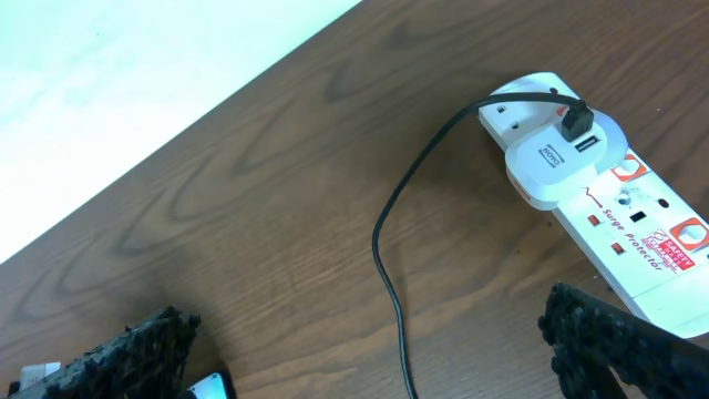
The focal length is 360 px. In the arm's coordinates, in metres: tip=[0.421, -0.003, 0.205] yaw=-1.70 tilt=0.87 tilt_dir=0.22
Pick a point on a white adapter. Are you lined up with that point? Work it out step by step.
White adapter: pixel (638, 232)
Spot straight below the gripper: (454, 336)
Offset right in the image ≈ 0.127 m
Offset up in the image ≈ 0.063 m
Image right, in the arm's axes = (cos(yaw), sin(yaw)) = (cos(-1.70), sin(-1.70)) = (-0.129, -0.992)
Image up, in the arm's axes = (-sin(yaw), cos(yaw)) = (0.992, -0.129)
Move = offset right · image right + offset up · image up = 0.127 · (-0.129, -0.992) + 0.063 · (0.992, -0.129) = (0.046, -0.134) m
Target = tip + move = (0.421, -0.003) + (0.046, -0.134) = (0.467, -0.137) m
Length of the move = √(0.046² + (-0.134)²) = 0.142 m
Lined up (within 0.02 m)? 0.142 ≥ 0.02, so no
